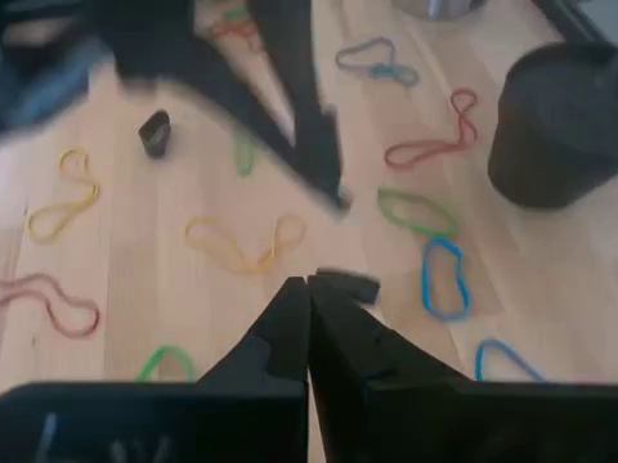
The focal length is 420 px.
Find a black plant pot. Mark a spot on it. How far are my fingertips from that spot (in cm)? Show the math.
Where the fingertips would meet: at (298, 301), depth ≈ 10.9 cm
Black plant pot: at (582, 130), depth ≈ 31.2 cm
Forward = object depth - fingertip depth = 31.2 - 10.9 = 20.3 cm
Right of the fingertips ≈ 23.3 cm
Down from the fingertips ≈ -9.3 cm
Distance = √(forward² + right² + down²) = √(20.3² + 23.3² + (-9.3)²) = 32.3 cm
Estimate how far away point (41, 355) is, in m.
0.356
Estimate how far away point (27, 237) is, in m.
0.419
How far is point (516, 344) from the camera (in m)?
0.320
